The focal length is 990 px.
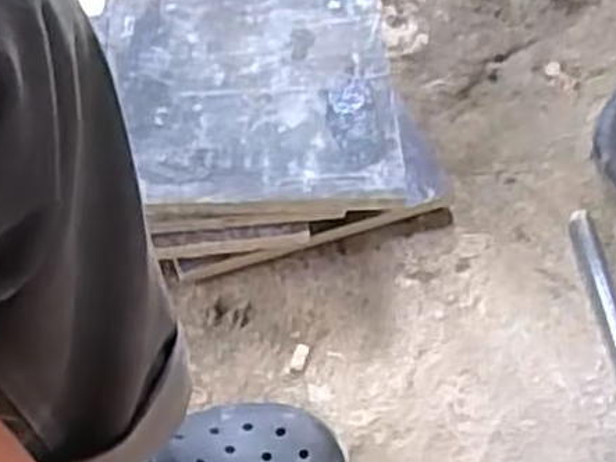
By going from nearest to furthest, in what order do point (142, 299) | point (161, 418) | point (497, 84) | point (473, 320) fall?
1. point (142, 299)
2. point (161, 418)
3. point (473, 320)
4. point (497, 84)

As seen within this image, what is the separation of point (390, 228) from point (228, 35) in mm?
226

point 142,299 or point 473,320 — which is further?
point 473,320

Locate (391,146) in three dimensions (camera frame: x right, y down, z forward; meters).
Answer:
(0.067, -0.069, 0.838)

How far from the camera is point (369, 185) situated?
81.4 cm

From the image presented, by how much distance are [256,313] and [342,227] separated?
11.1 centimetres

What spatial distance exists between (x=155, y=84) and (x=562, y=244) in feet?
1.27

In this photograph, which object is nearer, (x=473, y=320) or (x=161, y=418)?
(x=161, y=418)

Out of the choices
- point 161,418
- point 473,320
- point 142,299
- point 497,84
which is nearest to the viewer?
point 142,299

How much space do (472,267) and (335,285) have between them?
0.12 m

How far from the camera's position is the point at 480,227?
90.1 centimetres

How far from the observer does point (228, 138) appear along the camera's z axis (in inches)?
32.68

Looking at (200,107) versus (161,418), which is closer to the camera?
(161,418)

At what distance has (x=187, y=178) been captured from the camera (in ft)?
2.63

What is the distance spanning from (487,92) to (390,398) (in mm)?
361

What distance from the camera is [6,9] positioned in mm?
320

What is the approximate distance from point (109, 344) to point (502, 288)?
0.46 metres

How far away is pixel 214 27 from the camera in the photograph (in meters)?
0.90

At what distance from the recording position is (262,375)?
2.650 feet

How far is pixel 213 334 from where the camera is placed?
32.46 inches

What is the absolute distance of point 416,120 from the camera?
95.8 cm

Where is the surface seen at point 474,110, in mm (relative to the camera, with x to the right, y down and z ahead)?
(158, -116, 986)

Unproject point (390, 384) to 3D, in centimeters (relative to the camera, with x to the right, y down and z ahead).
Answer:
(6.4, 12.4, 80.3)
